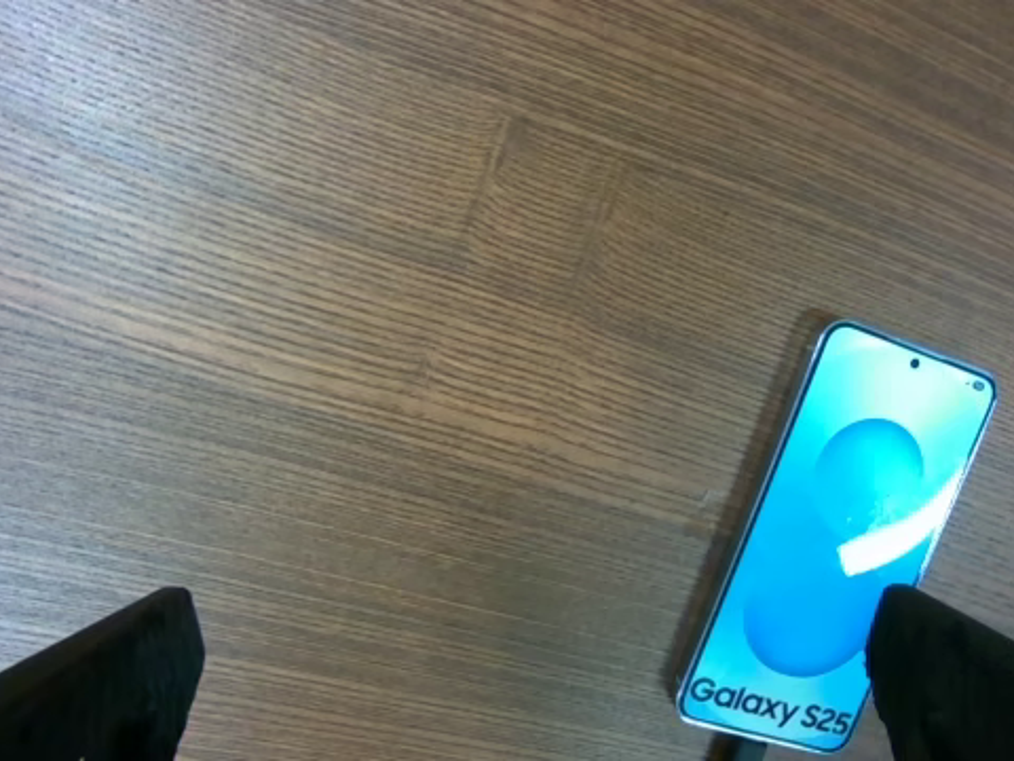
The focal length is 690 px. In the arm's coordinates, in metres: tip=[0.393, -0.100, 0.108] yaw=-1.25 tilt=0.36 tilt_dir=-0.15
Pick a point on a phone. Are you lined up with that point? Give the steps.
Phone: at (890, 413)
Where the gripper would land: (468, 436)
Offset right in the image ≈ 0.142 m
Offset up in the image ≈ 0.006 m
Image right, in the arm's axes = (cos(yaw), sin(yaw)) = (cos(-1.25), sin(-1.25)) = (0.315, -0.949)
Image up, in the arm's axes = (-sin(yaw), cos(yaw)) = (0.949, 0.315)
Move = offset right × image right + offset up × image up = 0.142 × (0.315, -0.949) + 0.006 × (0.949, 0.315) = (0.050, -0.133) m
New position = tip + move = (0.393, -0.100) + (0.050, -0.133) = (0.443, -0.233) m
Length of the move = √(0.050² + (-0.133)²) = 0.142 m
Lined up (within 0.02 m)? 0.142 ≥ 0.02, so no
